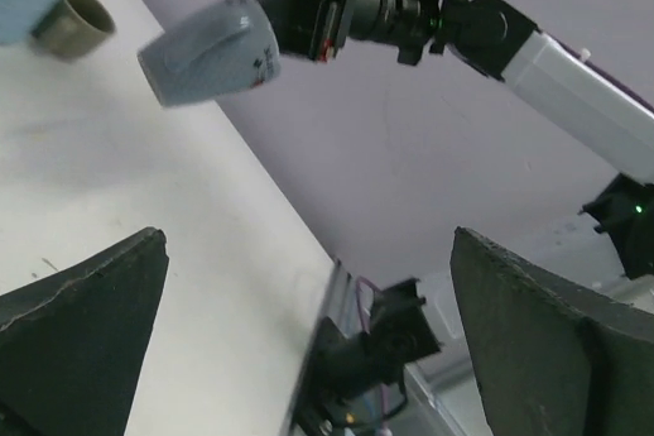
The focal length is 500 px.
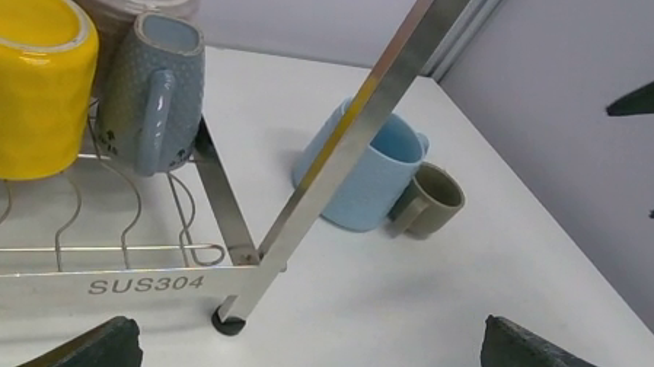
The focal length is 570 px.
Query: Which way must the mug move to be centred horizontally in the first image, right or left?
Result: right
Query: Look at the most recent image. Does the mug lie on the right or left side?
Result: left
